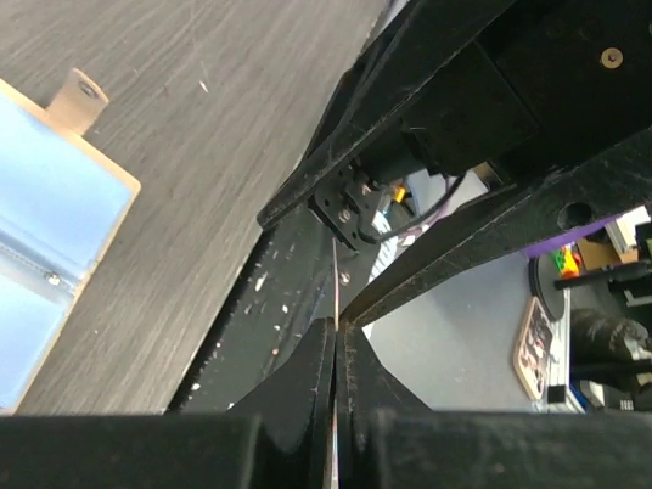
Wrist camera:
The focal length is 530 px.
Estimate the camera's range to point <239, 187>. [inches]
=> about 15.1 inches
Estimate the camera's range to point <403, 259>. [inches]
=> about 7.2 inches
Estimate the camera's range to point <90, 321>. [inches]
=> about 10.9 inches
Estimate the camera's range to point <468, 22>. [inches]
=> about 5.6 inches
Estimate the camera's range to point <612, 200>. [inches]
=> about 5.8 inches
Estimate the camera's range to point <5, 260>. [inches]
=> about 9.7 inches
